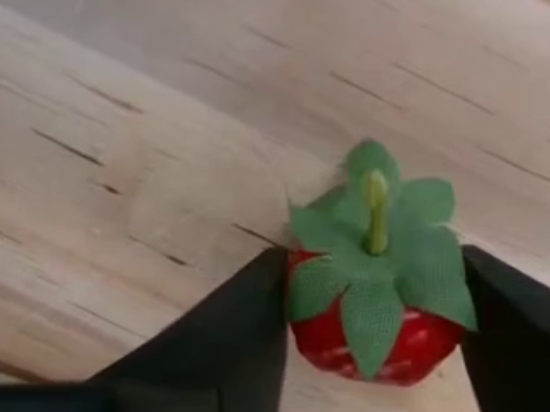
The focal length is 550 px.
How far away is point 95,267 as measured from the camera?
127mm

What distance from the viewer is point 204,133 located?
0.114 meters

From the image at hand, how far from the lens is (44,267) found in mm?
128

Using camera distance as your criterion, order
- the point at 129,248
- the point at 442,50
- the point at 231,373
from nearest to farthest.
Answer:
the point at 231,373
the point at 442,50
the point at 129,248

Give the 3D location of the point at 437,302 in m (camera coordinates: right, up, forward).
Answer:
(0.026, -0.016, 0.088)

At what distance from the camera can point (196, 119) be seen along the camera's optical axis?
0.114m

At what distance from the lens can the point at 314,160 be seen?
4.50 inches

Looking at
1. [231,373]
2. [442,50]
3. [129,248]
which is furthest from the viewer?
[129,248]

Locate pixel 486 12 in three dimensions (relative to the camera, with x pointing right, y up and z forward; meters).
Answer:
(0.041, 0.037, 0.101)

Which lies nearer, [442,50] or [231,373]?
[231,373]

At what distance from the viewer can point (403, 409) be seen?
0.439 ft

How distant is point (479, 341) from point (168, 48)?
0.079m

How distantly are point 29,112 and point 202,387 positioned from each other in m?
0.081

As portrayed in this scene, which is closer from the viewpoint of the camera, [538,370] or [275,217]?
[538,370]

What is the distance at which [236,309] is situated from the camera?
0.078m

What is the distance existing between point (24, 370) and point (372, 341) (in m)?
0.093

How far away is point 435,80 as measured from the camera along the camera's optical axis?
106 mm

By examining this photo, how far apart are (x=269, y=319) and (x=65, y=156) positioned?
0.205 feet

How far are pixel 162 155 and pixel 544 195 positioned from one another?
0.081 metres

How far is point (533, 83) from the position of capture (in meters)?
0.104

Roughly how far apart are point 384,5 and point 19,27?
7.2cm

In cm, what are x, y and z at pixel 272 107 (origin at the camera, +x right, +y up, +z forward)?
(0.0, 2.0, 11.1)
